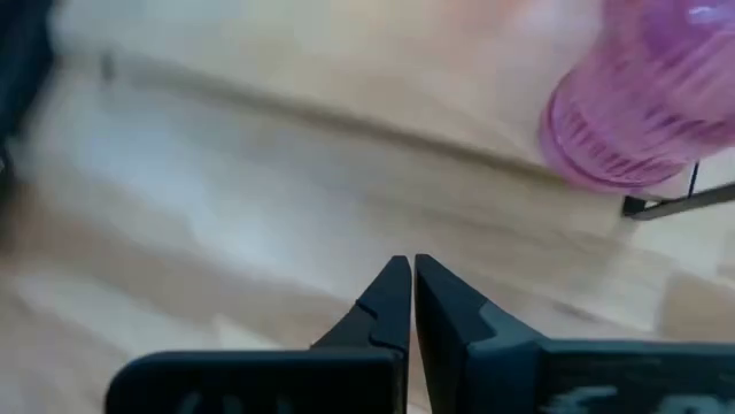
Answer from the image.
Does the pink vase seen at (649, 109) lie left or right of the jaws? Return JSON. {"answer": "right"}
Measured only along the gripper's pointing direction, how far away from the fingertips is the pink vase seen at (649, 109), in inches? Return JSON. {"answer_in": 1.3}
